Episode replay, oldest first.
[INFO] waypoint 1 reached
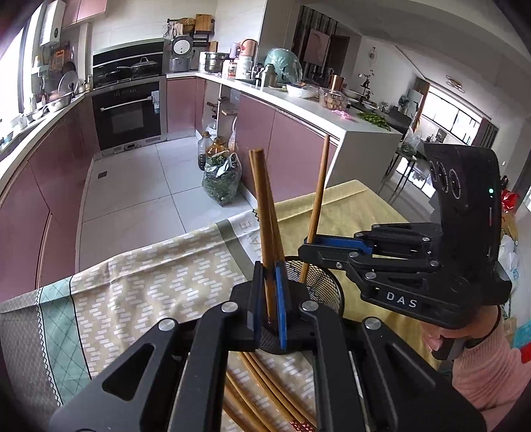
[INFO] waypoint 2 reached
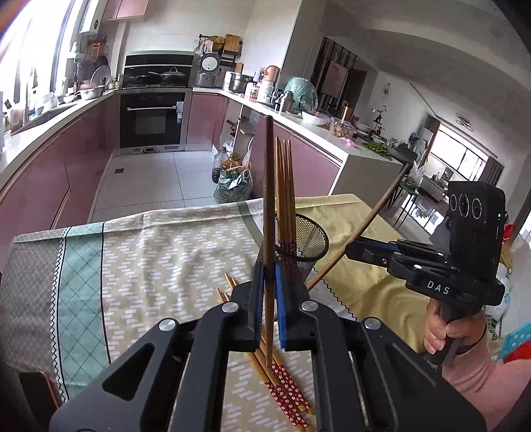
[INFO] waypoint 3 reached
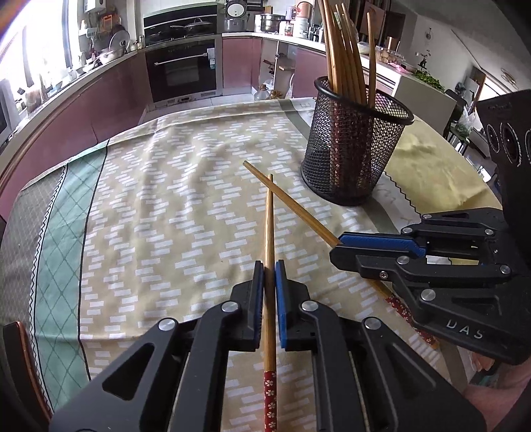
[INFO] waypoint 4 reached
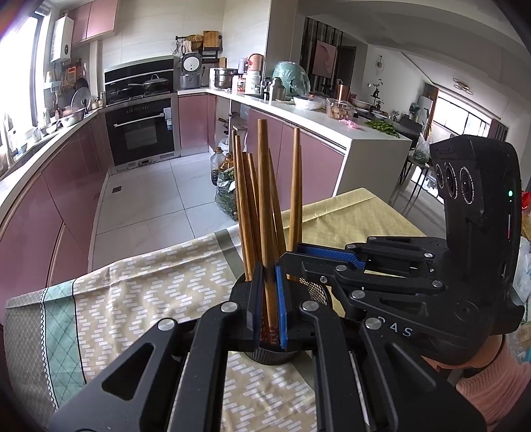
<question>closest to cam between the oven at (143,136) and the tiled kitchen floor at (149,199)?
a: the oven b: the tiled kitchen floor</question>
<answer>b</answer>
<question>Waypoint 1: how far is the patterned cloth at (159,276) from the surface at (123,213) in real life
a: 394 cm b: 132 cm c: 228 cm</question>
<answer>b</answer>
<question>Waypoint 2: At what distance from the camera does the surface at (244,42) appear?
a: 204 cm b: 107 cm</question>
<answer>a</answer>
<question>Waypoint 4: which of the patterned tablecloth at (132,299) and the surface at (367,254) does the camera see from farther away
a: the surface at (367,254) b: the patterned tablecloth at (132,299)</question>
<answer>b</answer>
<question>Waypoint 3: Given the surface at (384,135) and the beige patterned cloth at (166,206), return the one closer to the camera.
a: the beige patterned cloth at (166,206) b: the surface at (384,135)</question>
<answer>b</answer>
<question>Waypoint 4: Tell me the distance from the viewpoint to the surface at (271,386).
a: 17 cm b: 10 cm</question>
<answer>a</answer>
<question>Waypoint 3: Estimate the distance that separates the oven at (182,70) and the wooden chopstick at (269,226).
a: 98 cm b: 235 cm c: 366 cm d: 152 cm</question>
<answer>b</answer>
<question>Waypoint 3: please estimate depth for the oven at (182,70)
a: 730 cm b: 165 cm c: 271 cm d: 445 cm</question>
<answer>b</answer>
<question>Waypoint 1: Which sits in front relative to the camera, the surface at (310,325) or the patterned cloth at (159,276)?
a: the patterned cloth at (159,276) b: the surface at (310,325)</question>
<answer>b</answer>
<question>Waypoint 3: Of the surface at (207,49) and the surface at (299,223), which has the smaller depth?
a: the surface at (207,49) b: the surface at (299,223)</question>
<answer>b</answer>
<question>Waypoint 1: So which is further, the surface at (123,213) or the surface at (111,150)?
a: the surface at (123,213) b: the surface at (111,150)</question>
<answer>b</answer>
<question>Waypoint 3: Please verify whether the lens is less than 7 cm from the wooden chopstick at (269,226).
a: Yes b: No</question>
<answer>b</answer>
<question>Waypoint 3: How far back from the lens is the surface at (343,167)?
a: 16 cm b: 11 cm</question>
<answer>a</answer>
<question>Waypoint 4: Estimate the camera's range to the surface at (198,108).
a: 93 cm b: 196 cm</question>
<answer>b</answer>
